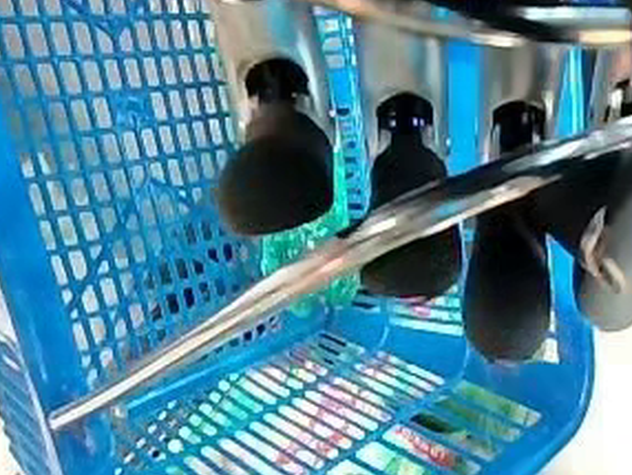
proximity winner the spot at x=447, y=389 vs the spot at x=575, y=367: The spot at x=575, y=367.
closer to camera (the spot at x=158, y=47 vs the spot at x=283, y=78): The spot at x=283, y=78.
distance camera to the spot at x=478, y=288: 12.5cm.
